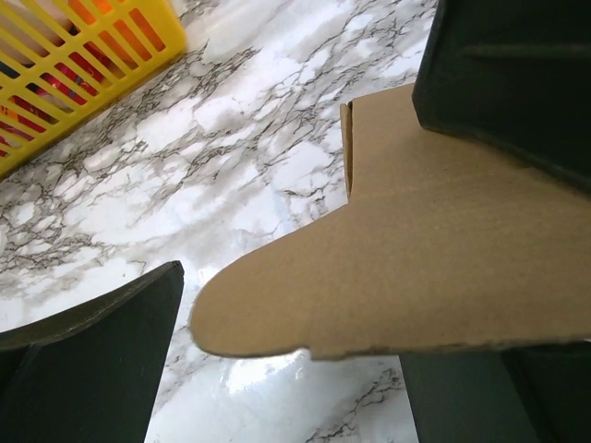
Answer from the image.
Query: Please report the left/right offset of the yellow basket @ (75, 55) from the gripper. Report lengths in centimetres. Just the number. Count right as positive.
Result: -16.7
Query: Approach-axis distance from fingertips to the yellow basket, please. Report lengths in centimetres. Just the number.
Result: 19.9
